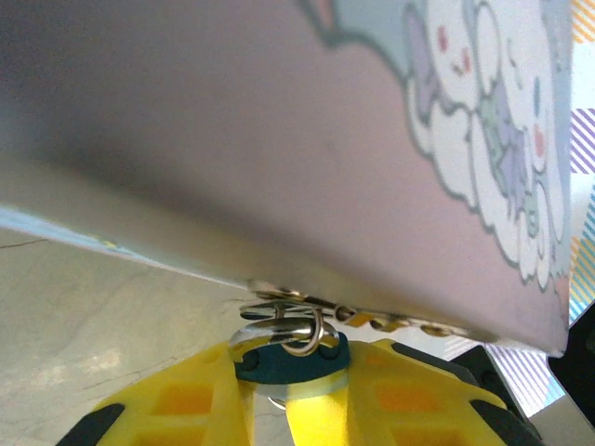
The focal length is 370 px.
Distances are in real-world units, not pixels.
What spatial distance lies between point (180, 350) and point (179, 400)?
65 millimetres

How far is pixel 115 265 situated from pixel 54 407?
1.70 inches

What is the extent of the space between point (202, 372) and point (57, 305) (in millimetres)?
53

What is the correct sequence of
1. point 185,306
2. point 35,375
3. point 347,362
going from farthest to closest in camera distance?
1. point 185,306
2. point 35,375
3. point 347,362

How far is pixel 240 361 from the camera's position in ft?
0.254

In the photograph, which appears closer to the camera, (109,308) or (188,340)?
(109,308)

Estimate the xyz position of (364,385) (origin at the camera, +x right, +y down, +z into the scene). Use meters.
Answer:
(0.014, 0.030, 0.068)

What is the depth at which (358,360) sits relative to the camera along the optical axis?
79mm

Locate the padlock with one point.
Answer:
(290, 359)

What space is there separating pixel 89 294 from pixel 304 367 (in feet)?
0.225

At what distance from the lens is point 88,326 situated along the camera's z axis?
0.349ft

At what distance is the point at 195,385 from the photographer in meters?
0.070

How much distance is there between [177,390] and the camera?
7.0 cm

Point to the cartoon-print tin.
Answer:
(446,139)

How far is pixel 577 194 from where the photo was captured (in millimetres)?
497

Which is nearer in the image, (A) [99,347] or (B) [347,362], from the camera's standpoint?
(B) [347,362]

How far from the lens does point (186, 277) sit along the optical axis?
12.8 cm

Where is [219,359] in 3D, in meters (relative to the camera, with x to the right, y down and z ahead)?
(-0.016, 0.029, 0.079)

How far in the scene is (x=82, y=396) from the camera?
0.109m

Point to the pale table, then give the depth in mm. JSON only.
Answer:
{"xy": [102, 316], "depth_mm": 109}
